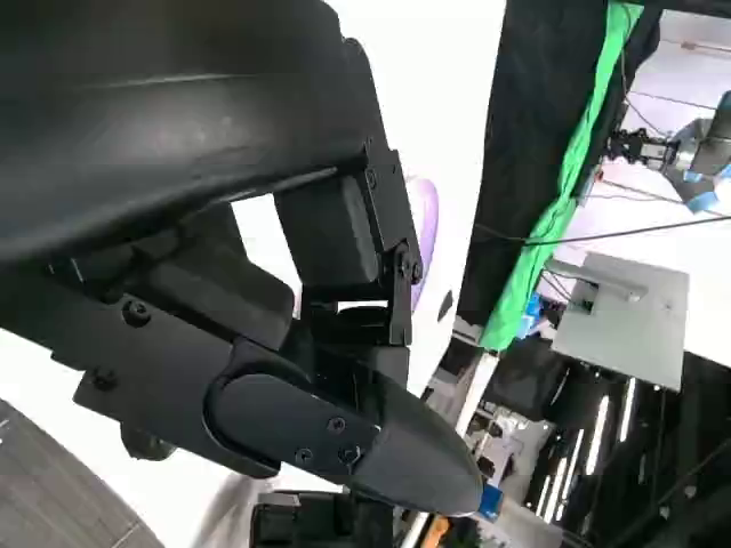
> In three-dimensional space, how far apart are the green cloth at (572, 172) and pixel (672, 142), in centimeters?
43cm.
> Compare pixel (447, 185) with the green cloth at (572, 172): which one is closer to the camera?
Pixel (447, 185).
> What's the camera depth reading for pixel (667, 345), in centimeters?
128cm.
